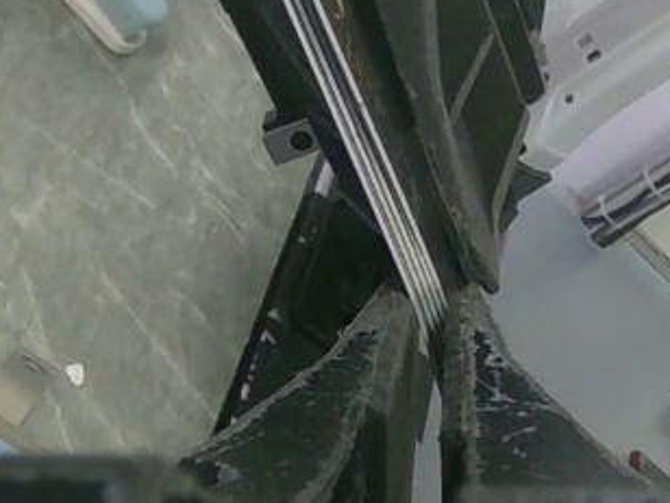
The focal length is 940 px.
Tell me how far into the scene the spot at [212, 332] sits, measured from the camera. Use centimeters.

51.8 centimeters

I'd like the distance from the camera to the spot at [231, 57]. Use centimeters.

65.4 centimeters

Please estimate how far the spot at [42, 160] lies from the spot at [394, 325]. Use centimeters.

41.7 centimeters

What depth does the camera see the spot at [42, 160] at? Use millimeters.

503 millimeters

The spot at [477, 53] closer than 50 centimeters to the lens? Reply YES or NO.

YES

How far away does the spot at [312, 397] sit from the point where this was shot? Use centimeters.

9.8 centimeters

